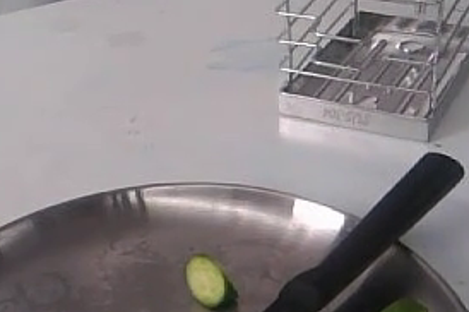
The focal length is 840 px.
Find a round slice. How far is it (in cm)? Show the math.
Position in the image: (207, 283)
Opposite edges: (187, 262), (230, 305)
Apparent size = sqrt((230 - 187)**2 + (305 - 262)**2) = 61 px
Real size ~ 2.7 cm
Depth = focal length * real size / apparent size = 840 * 2.7 / 61 = 37.2 cm
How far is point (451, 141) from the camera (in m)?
0.499
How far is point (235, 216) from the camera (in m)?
0.429
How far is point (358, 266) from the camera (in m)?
0.362
